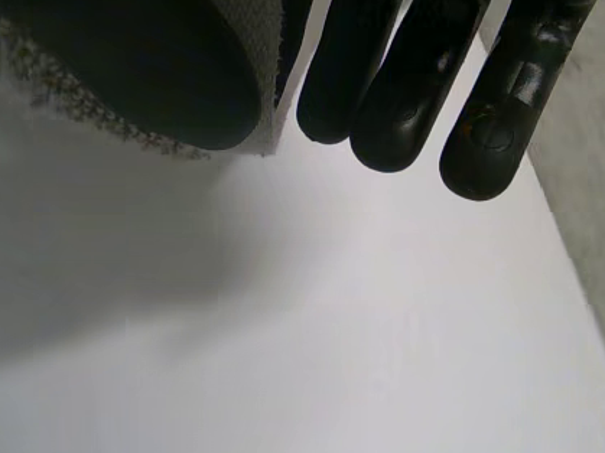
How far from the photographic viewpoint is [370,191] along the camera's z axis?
1.272 ft

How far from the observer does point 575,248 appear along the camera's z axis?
59.2 centimetres

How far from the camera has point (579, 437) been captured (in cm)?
47.9

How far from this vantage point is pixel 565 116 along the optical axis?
0.578 metres

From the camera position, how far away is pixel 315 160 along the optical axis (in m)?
0.360

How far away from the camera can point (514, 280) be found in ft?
1.596

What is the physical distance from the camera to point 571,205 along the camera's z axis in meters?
0.588
